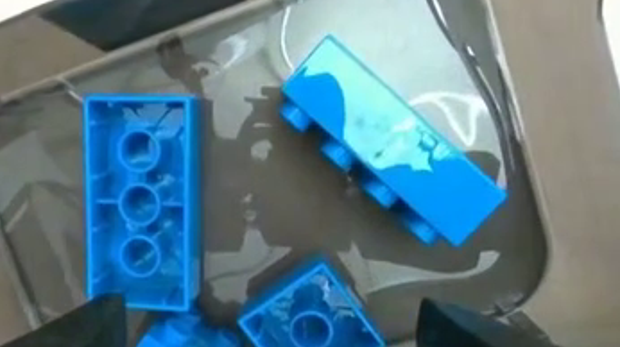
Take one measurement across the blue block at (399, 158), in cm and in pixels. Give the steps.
Real size ≈ 6.4 cm
Endpoints: (297, 67), (477, 228)
Size in pixels = √((477 - 297)² + (228 - 67)²) = 241 px
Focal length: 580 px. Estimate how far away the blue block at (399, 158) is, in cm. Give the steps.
Distance from the camera = focal length × real size / size in pixels = 580 × 6.4 / 241 = 15.4 cm
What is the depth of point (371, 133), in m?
0.154
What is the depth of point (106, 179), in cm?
17.6
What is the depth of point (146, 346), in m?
0.172
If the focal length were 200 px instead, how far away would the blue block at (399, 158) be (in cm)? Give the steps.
Distance from the camera = focal length × real size / size in pixels = 200 × 6.4 / 241 = 5.3 cm
